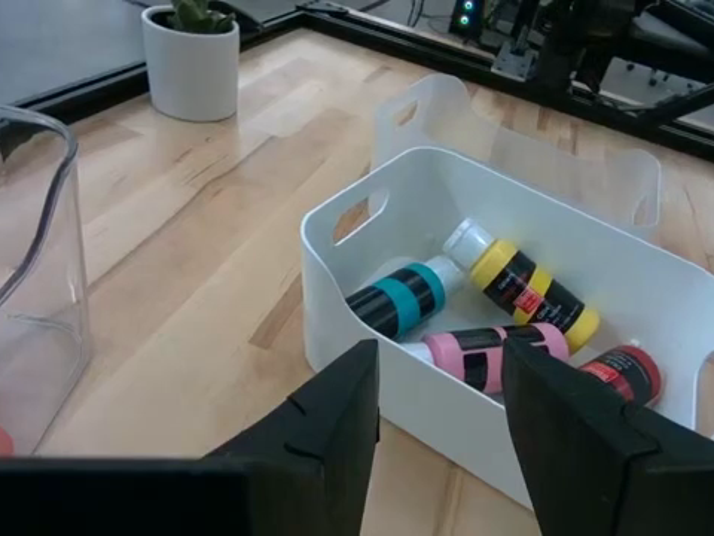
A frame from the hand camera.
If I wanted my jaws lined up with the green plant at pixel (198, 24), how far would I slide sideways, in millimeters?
176 mm to the left.

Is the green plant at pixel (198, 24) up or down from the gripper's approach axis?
Up.

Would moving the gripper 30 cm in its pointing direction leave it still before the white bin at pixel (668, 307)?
No.

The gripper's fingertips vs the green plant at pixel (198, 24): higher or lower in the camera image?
Lower.

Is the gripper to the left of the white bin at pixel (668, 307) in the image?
Yes.

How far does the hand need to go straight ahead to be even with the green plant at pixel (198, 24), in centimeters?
33.8 cm.

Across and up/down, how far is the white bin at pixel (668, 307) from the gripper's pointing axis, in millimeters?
137 mm to the right, 52 mm down.

